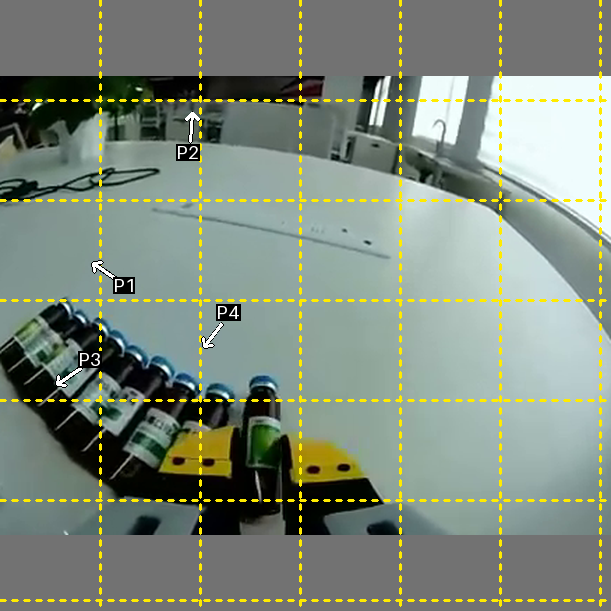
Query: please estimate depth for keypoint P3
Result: The depth is 106 millimetres.
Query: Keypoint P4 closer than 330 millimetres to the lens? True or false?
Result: true
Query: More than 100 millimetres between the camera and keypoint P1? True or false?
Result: true
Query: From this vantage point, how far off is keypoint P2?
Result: It's roughly 3572 millimetres from the lens.
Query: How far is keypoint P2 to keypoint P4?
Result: It comes to 4797 millimetres.
